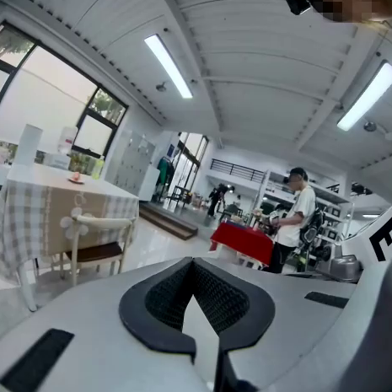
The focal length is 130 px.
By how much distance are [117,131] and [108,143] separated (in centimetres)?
38.5

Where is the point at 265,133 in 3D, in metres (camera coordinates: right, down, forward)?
(1.651, -1.476, 2.677)

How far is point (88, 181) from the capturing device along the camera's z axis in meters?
0.725

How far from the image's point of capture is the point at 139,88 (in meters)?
2.336

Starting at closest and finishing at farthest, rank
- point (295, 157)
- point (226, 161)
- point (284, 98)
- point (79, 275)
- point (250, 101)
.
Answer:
point (79, 275) < point (284, 98) < point (250, 101) < point (295, 157) < point (226, 161)

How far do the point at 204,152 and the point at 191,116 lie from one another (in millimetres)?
1696

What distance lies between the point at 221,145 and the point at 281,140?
2066 mm

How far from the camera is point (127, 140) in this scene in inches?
97.74

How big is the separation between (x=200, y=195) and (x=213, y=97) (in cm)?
311.4

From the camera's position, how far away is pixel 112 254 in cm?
68.7

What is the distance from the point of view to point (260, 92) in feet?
5.349

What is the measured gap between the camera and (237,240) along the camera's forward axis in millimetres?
1303

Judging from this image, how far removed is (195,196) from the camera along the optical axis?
15.008 ft

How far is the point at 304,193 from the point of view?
36.06 inches

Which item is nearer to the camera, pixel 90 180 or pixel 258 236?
pixel 90 180

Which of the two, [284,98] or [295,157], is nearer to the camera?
[284,98]

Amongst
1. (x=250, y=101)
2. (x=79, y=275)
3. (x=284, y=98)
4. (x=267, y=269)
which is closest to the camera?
(x=79, y=275)

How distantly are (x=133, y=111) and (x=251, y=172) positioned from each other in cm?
400.6

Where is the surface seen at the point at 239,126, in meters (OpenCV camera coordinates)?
(1.069, -1.684, 2.790)

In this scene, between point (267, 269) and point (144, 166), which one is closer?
point (267, 269)

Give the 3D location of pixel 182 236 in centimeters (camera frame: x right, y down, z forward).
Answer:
(-26.8, 82.1, 250.2)

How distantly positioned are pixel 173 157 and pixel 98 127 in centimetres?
275.5

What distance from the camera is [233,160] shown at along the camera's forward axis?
4345 mm
